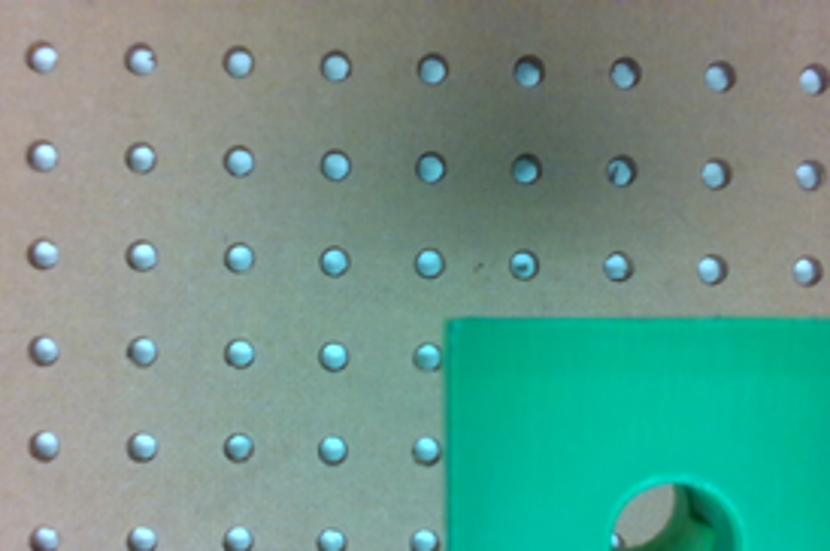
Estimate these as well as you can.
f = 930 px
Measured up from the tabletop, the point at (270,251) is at 0.0 cm.
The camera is 24.9 cm above the tabletop.
